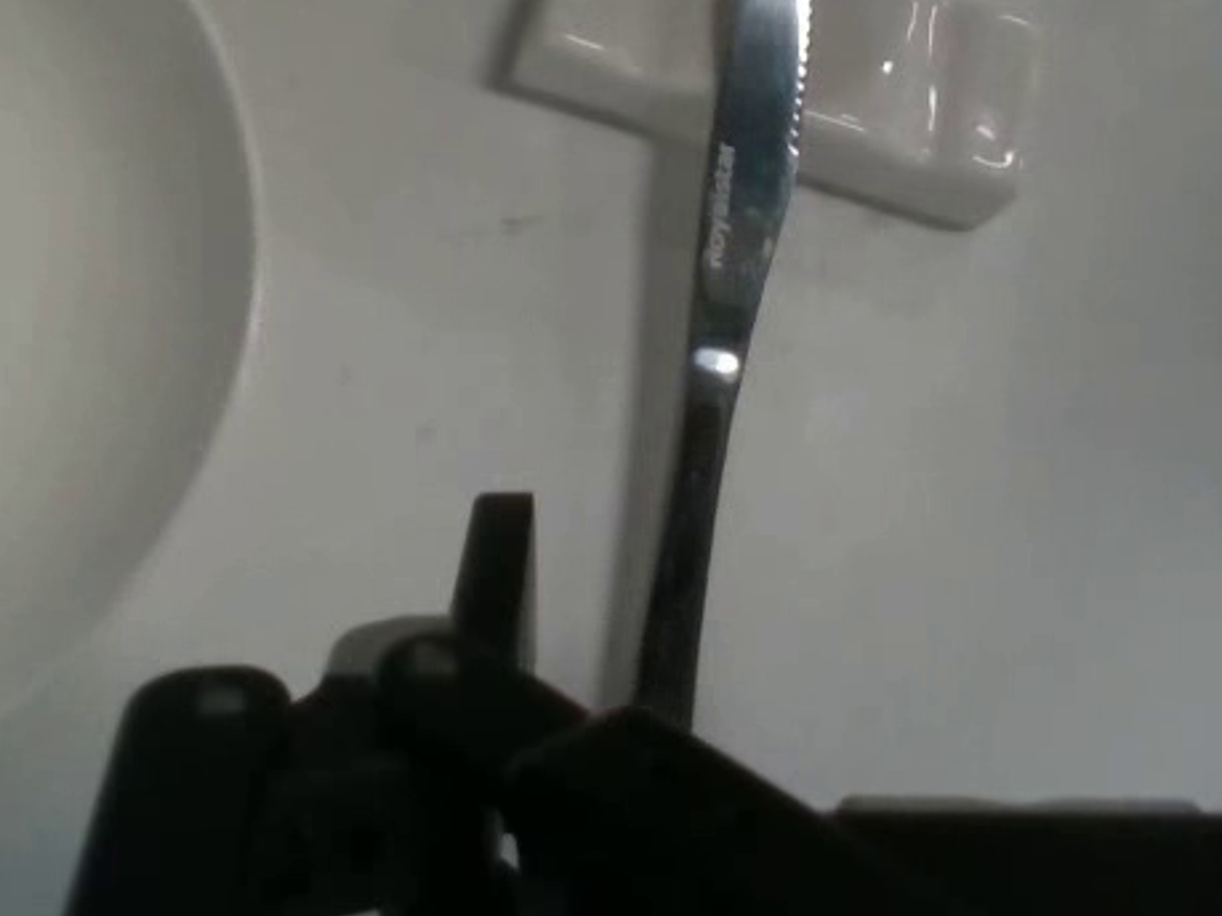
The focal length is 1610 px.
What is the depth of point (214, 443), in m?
0.274
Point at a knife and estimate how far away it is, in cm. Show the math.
Location: (760, 91)
Edge pixels: (696, 262), (768, 272)
Apparent size = √((768 − 696)² + (272 − 262)²) = 73 px
Physical size ≈ 1.4 cm
Depth = focal length × physical size / apparent size = 1610 × 1.4 / 73 = 30.9 cm
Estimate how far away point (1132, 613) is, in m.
0.326
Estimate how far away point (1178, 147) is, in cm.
35.0
